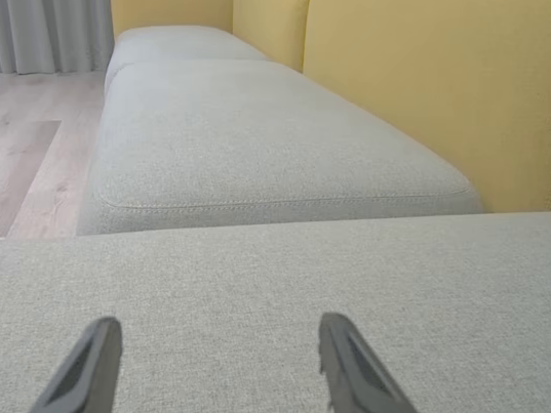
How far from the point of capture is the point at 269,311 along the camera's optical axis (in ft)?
1.108

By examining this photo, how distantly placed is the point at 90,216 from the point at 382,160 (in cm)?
41.5

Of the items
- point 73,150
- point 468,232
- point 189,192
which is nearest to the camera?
point 468,232

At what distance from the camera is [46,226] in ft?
4.249

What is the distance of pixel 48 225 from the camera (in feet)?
4.293

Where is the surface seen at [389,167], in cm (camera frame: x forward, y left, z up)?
(74.2, -15.7, 5.2)

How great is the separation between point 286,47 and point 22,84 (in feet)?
6.886

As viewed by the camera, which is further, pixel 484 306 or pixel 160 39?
pixel 160 39

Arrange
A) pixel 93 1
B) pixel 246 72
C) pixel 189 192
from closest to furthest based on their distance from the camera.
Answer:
pixel 189 192
pixel 246 72
pixel 93 1

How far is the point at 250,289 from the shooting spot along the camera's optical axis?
364 mm

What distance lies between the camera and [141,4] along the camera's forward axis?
2750 millimetres

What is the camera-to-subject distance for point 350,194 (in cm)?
68.6

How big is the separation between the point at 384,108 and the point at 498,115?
0.366 metres

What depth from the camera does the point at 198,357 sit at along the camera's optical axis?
0.289 meters

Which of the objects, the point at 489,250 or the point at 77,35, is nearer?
the point at 489,250

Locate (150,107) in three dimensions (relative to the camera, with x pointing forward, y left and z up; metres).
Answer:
(0.974, 0.239, 0.188)

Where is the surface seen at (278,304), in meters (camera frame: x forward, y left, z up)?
(0.343, -0.002, -0.068)

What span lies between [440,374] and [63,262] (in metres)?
0.297

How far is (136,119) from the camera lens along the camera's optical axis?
0.907 m

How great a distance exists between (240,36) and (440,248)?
230.7 cm

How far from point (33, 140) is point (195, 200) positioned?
5.488ft

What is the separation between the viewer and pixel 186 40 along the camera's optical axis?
209.8 centimetres

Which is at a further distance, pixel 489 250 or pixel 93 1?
pixel 93 1
